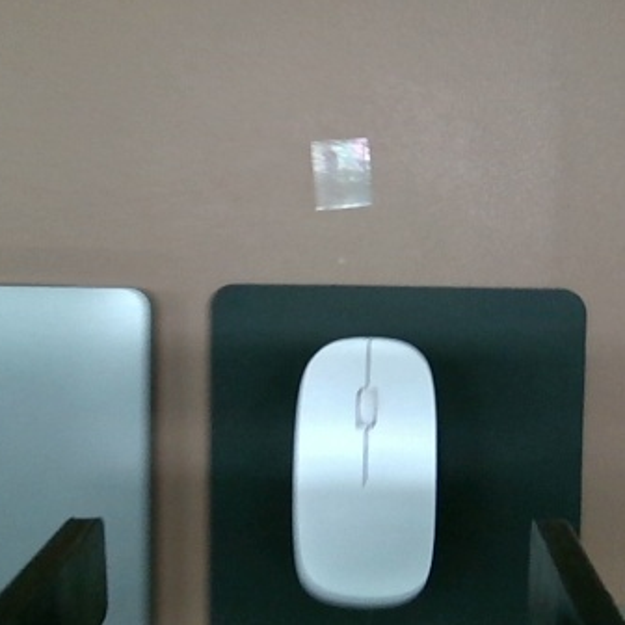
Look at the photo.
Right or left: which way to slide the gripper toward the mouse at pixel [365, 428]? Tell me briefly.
Pretty sure it's right.
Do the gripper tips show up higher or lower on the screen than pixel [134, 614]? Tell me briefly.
In the picture, the gripper tips appear higher than pixel [134, 614].
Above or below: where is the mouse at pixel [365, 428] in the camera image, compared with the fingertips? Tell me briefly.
The mouse at pixel [365, 428] appears above the fingertips in the camera image.
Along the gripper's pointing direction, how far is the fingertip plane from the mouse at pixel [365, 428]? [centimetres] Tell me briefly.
It's 13.3 centimeters.
